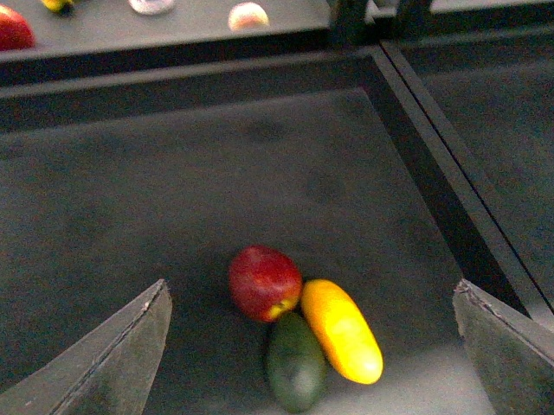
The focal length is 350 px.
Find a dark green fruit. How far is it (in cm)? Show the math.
Pixel: (294, 360)
Edges: (267, 373), (322, 351)
Size in the image = √((322 - 267)² + (373 - 351)²) = 59 px
Actual size ≈ 6.0 cm
Depth = focal length · actual size / size in the image = 350 · 6.0 / 59 = 35.6 cm
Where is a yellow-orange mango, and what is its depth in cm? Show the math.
Pixel: (342, 330)
Edges: (313, 279), (371, 383)
Size in the image = √((371 - 313)² + (383 - 279)²) = 119 px
Actual size ≈ 11.9 cm
Depth = focal length · actual size / size in the image = 350 · 11.9 / 119 = 35.0 cm
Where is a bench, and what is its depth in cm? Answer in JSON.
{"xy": [174, 199], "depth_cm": 51.4}
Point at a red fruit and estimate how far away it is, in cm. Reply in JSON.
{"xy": [264, 282], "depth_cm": 37.0}
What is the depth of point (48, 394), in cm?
6.0
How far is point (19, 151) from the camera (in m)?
0.565
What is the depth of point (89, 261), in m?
0.457
